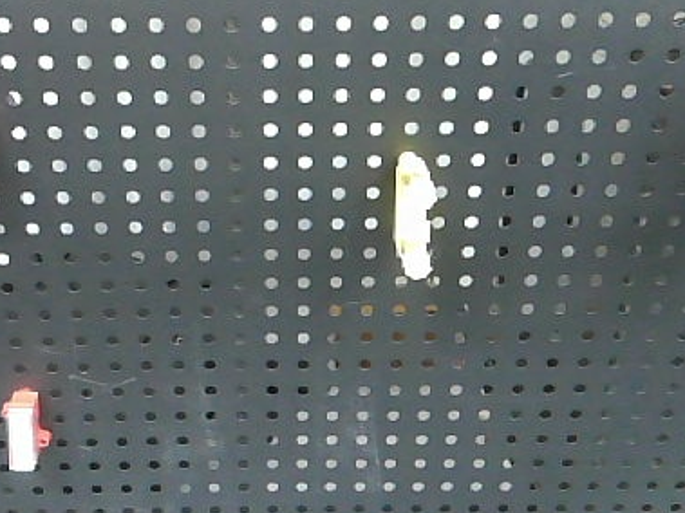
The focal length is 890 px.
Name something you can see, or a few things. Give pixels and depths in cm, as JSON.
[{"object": "black perforated pegboard", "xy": [120, 232], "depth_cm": 41.6}]
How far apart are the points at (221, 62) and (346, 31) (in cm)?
5.5
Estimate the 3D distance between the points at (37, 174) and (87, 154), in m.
0.026
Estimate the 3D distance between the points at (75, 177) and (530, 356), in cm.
24.1
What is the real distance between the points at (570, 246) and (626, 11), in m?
0.110
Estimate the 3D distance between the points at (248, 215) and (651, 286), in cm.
20.2
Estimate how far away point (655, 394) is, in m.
0.462
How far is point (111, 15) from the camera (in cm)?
37.1
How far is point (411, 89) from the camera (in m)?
0.388
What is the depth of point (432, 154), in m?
0.402
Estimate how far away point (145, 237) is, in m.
0.418
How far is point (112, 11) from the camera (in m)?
0.371
